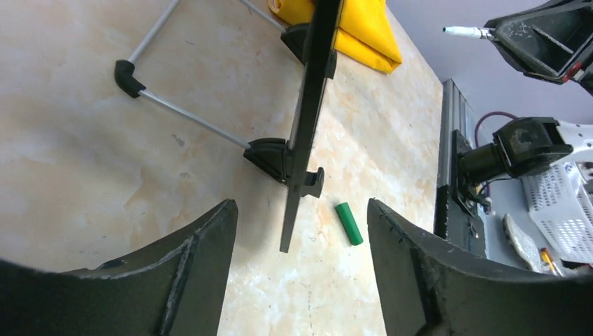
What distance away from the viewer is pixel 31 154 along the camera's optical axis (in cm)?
14.9

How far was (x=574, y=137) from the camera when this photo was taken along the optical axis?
454 millimetres

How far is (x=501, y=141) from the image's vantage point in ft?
1.615

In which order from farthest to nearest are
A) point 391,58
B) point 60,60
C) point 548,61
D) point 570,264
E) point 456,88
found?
point 570,264, point 456,88, point 391,58, point 548,61, point 60,60

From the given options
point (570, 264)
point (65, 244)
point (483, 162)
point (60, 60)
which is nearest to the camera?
point (65, 244)

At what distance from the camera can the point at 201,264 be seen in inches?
3.66

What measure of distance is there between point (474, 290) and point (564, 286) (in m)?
0.020

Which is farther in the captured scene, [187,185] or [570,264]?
[570,264]

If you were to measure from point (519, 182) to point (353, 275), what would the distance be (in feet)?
2.693

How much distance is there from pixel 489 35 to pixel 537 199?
0.722 metres

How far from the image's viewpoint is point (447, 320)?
0.220ft

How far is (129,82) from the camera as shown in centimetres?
18.9

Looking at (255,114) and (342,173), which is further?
(342,173)

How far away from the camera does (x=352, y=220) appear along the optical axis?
287mm

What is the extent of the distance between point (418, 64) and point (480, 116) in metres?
0.296

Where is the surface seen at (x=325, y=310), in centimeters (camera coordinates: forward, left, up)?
(24.0, -1.9, -11.3)

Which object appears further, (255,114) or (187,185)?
(255,114)

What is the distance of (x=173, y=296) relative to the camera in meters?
0.074

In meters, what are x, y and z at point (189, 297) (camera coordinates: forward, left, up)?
(0.084, 0.031, -0.036)

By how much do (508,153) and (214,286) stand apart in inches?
20.52

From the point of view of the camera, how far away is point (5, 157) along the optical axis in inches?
5.60

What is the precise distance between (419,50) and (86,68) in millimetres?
736

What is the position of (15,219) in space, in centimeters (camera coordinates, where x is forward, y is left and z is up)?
(13.7, 13.1, -2.4)
